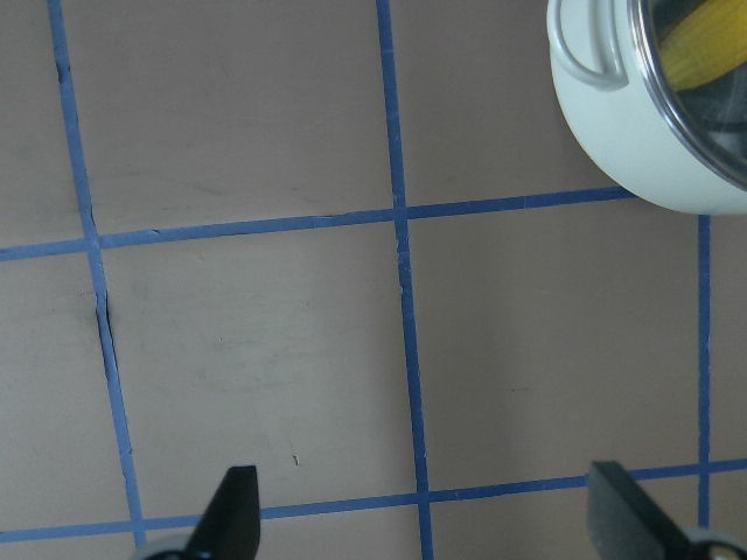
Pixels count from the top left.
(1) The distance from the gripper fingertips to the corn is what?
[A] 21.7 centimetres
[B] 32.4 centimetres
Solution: [B] 32.4 centimetres
